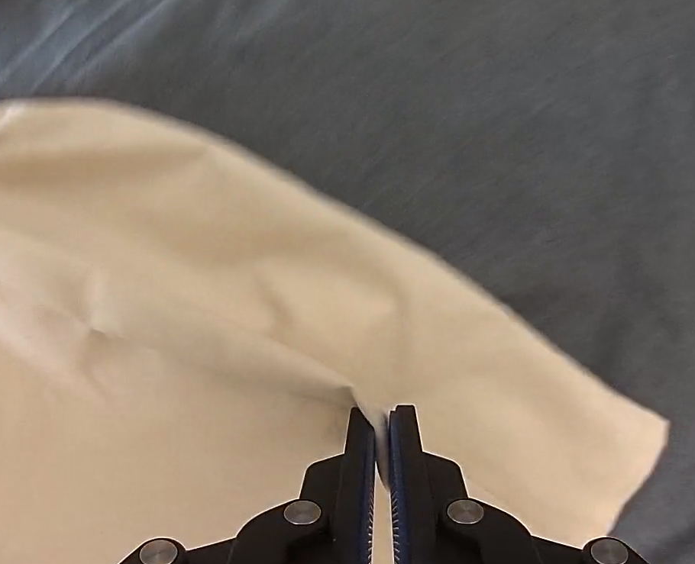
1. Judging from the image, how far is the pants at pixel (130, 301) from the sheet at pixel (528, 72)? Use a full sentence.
The actual distance between the pants at pixel (130, 301) and the sheet at pixel (528, 72) is close to 18.8 cm.
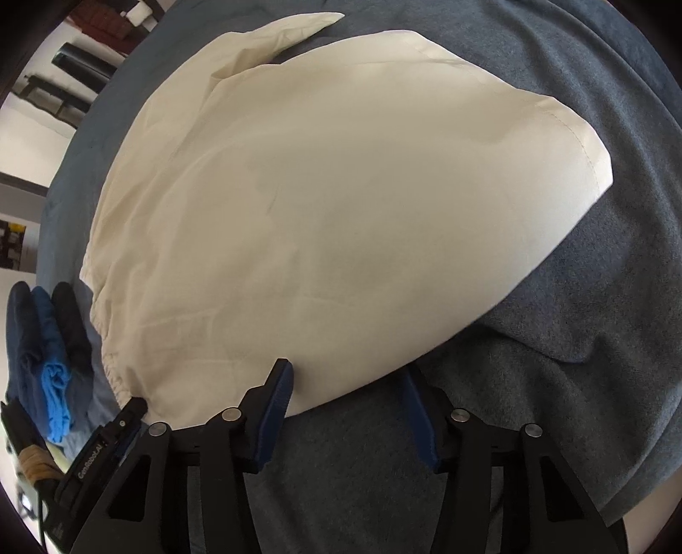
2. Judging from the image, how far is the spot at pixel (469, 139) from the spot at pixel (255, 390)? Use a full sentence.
The actual distance between the spot at pixel (469, 139) and the spot at pixel (255, 390) is close to 13.5 cm.
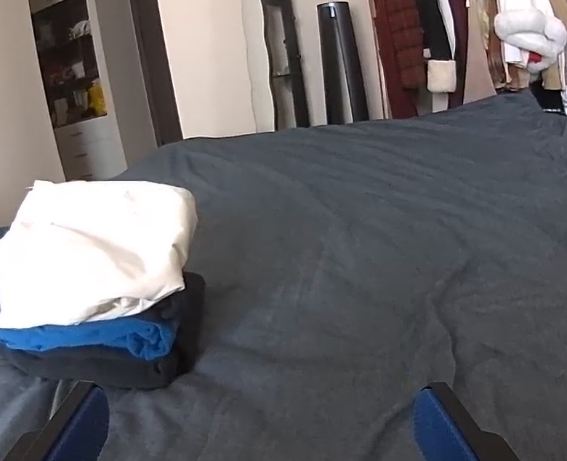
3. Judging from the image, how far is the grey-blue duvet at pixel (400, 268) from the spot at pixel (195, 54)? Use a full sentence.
The actual distance between the grey-blue duvet at pixel (400, 268) and the spot at pixel (195, 54) is close to 190.6 cm.
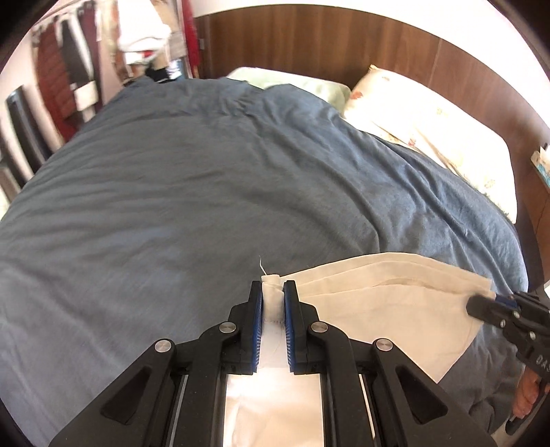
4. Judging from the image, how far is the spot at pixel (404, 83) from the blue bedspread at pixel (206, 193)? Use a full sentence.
The actual distance between the spot at pixel (404, 83) and the blue bedspread at pixel (206, 193) is close to 64.2 cm.
